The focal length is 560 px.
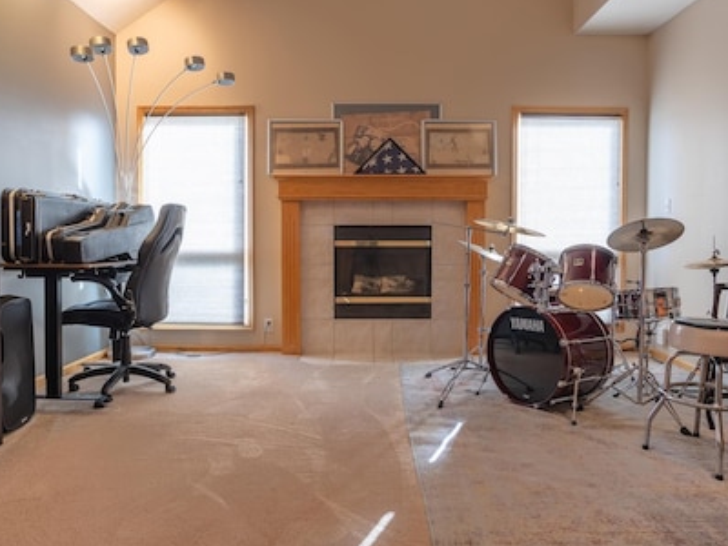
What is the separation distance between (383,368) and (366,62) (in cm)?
241

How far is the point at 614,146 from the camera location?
4.54 meters

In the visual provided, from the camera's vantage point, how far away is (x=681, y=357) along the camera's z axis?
4.02 m

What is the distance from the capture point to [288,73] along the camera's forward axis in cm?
445

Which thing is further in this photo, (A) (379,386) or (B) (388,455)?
(A) (379,386)

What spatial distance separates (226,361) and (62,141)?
1897mm

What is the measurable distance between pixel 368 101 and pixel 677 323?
9.54 ft

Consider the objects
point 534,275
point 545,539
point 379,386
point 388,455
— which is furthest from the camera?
point 379,386

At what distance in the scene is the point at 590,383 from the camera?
2998 millimetres

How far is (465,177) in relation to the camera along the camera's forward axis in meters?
4.29

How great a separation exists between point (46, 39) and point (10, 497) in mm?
2857

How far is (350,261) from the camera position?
14.8ft

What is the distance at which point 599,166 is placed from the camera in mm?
4551

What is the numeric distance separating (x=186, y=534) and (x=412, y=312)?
114 inches

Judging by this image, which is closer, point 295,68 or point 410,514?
point 410,514

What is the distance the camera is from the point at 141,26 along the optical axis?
176 inches

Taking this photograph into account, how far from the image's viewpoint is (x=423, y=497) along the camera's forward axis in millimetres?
2028

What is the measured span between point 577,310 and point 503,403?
2.32 ft

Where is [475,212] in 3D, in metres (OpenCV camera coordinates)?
(0.88, -0.48, 4.35)

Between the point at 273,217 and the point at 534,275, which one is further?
the point at 273,217

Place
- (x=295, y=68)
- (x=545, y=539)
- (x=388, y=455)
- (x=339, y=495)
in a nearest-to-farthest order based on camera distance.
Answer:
1. (x=545, y=539)
2. (x=339, y=495)
3. (x=388, y=455)
4. (x=295, y=68)

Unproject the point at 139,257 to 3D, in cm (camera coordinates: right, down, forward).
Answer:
(-129, -9, 326)

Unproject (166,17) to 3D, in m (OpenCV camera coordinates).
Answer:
(-1.58, -2.05, 4.45)
